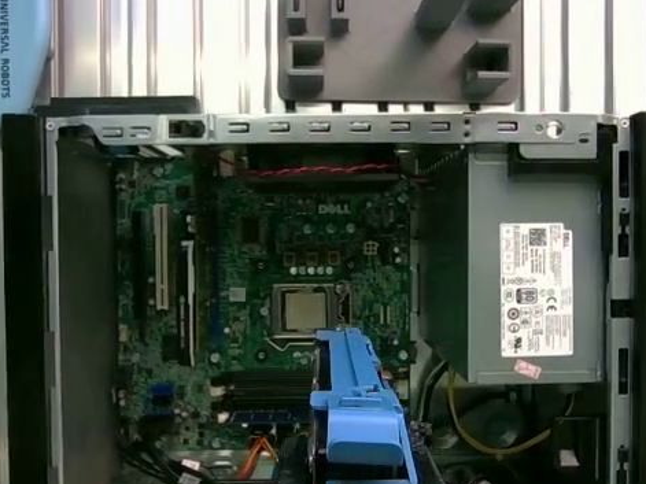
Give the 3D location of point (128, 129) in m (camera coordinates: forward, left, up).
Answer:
(0.293, 0.105, 0.061)

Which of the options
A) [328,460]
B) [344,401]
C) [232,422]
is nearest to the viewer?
[328,460]

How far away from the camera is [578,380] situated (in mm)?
315

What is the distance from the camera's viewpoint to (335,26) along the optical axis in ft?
1.475

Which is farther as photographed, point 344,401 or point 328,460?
point 344,401

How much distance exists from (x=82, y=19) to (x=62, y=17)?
0.059ft

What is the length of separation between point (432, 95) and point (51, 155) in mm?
304

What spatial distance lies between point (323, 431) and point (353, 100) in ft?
1.175

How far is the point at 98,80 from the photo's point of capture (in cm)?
45.9

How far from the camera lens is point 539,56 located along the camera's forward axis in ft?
1.548

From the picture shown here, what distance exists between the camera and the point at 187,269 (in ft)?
1.245

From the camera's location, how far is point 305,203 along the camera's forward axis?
0.451m

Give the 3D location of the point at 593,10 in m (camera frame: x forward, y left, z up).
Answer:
(0.473, -0.236, 0.202)

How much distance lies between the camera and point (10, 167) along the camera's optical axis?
292mm

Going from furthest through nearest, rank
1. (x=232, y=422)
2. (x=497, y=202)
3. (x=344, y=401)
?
(x=232, y=422) > (x=497, y=202) > (x=344, y=401)

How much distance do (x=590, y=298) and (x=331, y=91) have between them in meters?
0.262

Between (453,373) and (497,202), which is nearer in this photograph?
(497,202)

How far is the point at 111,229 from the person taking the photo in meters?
0.439

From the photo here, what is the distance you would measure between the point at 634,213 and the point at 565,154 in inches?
2.05

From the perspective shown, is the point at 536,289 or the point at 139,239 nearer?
the point at 536,289

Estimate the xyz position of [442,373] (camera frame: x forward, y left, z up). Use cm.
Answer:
(44.4, -9.8, -10.8)

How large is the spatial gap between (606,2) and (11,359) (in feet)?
1.743

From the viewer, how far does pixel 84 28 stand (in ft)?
1.506
